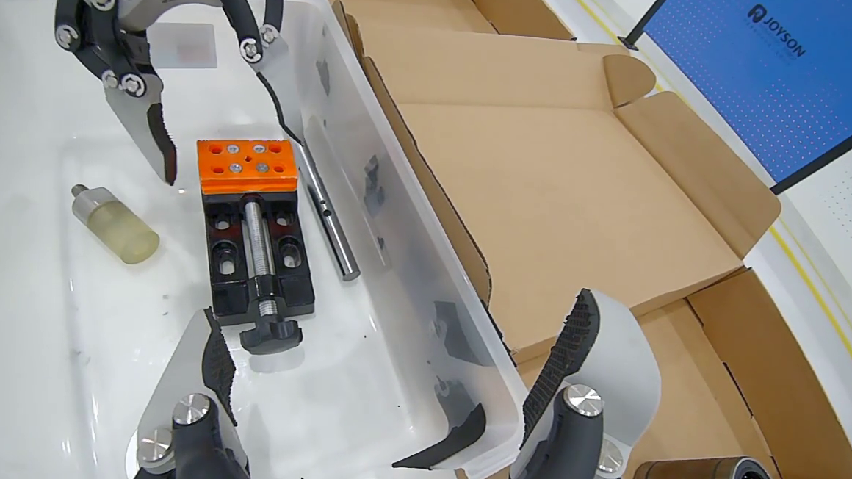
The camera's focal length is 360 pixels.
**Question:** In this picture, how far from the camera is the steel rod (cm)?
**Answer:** 26 centimetres

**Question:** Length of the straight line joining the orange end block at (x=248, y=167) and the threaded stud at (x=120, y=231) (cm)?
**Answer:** 8 centimetres

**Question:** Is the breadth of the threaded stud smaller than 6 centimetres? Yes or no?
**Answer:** Yes

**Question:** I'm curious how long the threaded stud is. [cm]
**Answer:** 6 centimetres

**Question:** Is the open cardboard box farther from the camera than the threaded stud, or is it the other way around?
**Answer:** The open cardboard box

